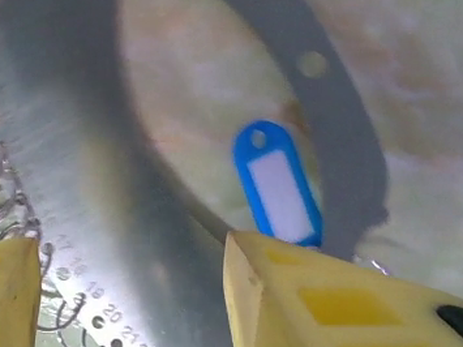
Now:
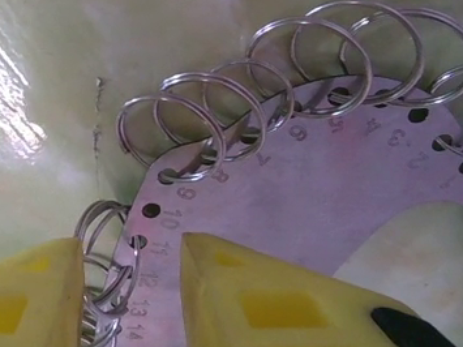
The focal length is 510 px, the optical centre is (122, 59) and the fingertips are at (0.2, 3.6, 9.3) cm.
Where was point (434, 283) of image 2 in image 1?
[201, 25]
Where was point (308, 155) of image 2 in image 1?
out of view
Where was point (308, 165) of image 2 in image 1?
out of view
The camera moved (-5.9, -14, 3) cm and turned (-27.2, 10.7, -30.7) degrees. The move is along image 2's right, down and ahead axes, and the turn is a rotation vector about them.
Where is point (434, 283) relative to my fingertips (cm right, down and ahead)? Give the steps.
Same point in image 1: (201, 25)
Lens distortion: small
With the camera's turn undone = (201, 25) rotated by (27.2, -10.7, 30.7) degrees = (189, -204)
Parallax in y = -204 − 283 = -487 px
Pixels from centre = -204 − 59 = -263 px
Depth = (focal length × move down − pixels from centre × move ahead) / parallax = (510 × (-14) − (-263) × 3) / (-487) = (-7140 − (-789)) / (-487) = -6351 / (-487) = 13.0 cm
Right of the camera ≈ 8.1 cm
Down from the camera ≈ 5.8 cm
From the fingertips = (right, down, depth) − fingertips = (8.1, 5.8, 13.0) − (0.2, 3.6, 9.3) = (7.9, 2.2, 3.7) cm
Would closing now pinch that exact spot? no
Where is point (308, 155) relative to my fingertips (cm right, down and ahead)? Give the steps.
Same point in image 1: out of view, so can't triangulate
Depth by eye ≈ 10.9 cm
Right of the camera = (x − centre x) × depth / focal length = (308 − 122) × 10.9 / 510 = 4.0 cm
Down from the camera = (y − centre y) × depth / focal length = (155 − 59) × 10.9 / 510 = 2.1 cm
From the fingertips = (right, down, depth) − fingertips = (4.0, 2.1, 10.9) − (0.2, 3.6, 9.3) = (3.8, -1.5, 1.6) cm
Would closing now pinch that exact spot? no
